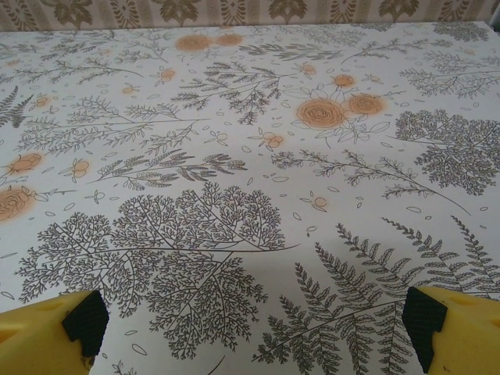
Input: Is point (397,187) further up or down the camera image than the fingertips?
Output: Up.
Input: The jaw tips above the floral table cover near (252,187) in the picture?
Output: No.
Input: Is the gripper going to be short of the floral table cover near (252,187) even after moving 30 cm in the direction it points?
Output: No.
